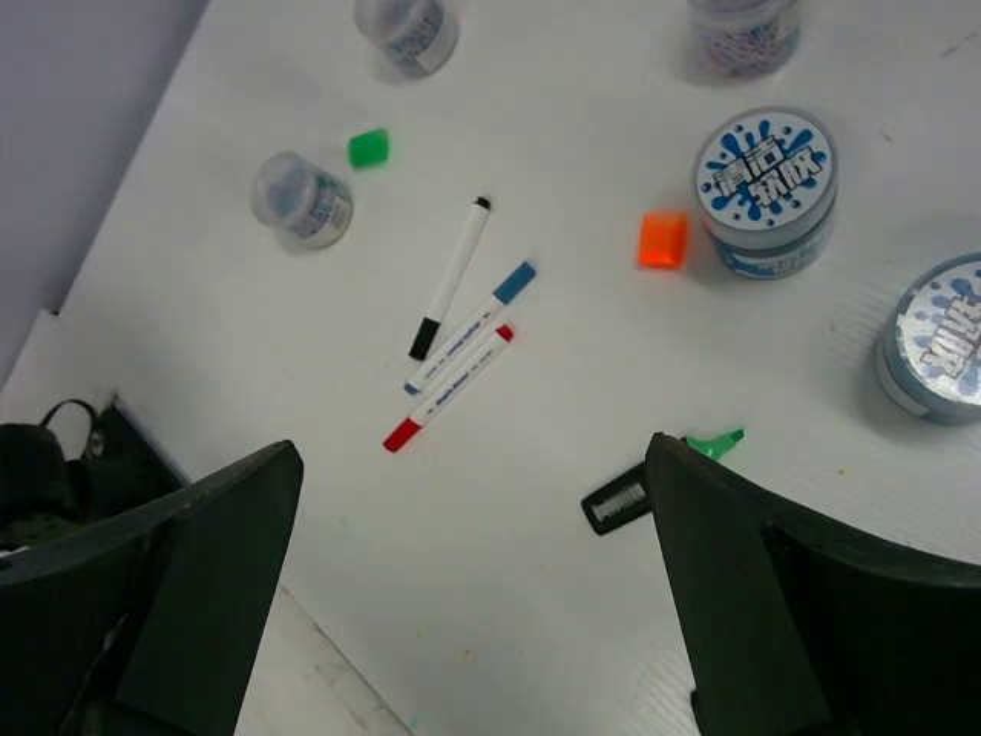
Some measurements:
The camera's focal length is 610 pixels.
Prompt: From the image, estimate how long the round blue-lidded pot @ [764, 180] really is.
Response: 0.086 m.

Prompt: open gripper how much for the orange cube?
Response: 0.027 m.

Prompt: Which one's further back, the round blue-lidded pot @ [764, 180] or the orange cube?
Response: The orange cube.

